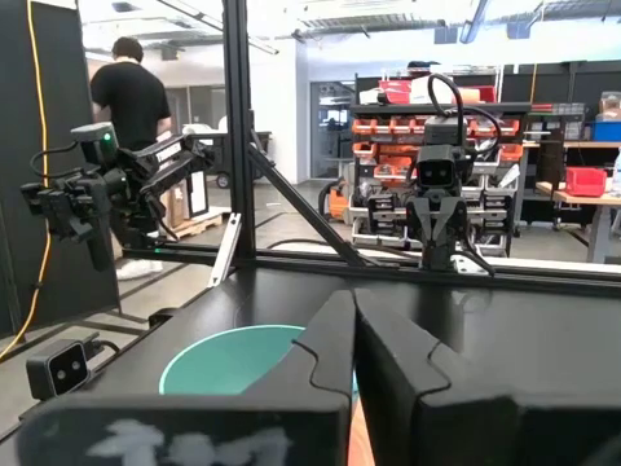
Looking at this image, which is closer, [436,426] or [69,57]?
[436,426]

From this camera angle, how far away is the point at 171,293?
8.312 ft

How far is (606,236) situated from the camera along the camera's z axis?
7.074 ft

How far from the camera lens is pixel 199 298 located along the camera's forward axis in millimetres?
612

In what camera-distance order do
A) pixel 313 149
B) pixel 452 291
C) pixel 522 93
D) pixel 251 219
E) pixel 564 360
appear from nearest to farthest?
pixel 564 360 < pixel 452 291 < pixel 251 219 < pixel 522 93 < pixel 313 149

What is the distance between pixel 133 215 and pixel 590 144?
9.878 feet

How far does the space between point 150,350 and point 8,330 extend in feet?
5.619

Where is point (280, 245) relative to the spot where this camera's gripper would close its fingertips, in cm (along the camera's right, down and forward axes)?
(-7.2, 0.6, 75.2)

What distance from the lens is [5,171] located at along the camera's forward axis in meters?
1.695

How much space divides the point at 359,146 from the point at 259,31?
3226 mm

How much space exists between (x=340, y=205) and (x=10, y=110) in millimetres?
2133

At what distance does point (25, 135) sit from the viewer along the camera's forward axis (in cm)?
173.4

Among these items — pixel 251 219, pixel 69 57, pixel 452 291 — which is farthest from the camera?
pixel 69 57

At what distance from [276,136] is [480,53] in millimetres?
2198

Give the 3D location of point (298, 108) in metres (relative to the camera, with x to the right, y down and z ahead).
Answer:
(-0.136, -1.380, 4.645)

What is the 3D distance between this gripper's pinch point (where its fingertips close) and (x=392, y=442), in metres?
0.042

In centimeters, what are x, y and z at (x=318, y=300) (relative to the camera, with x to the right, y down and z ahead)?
(1.2, 9.7, 60.1)

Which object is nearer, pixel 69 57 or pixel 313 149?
pixel 69 57

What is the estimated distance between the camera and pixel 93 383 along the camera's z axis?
16.28 inches

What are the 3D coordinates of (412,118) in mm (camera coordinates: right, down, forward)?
(450, -508, 1863)

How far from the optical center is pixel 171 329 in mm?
521

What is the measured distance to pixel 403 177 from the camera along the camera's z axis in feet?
6.183

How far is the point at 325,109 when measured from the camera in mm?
4636

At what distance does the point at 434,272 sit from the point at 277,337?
1.250ft

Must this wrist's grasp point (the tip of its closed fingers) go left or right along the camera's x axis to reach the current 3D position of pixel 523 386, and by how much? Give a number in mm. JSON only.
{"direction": "right", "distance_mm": 197}

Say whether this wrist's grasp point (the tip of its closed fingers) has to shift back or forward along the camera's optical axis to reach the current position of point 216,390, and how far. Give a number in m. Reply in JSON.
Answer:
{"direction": "forward", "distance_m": 0.219}
